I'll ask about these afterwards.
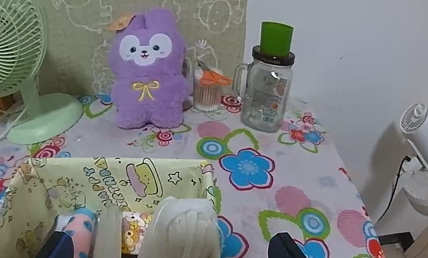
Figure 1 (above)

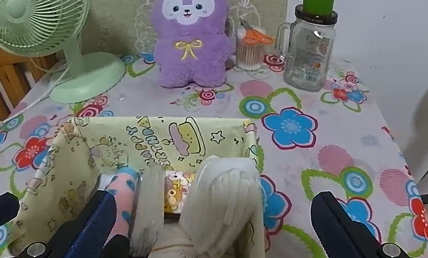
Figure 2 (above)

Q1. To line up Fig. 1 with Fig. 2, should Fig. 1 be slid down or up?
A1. up

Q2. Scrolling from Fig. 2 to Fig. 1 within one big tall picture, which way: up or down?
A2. up

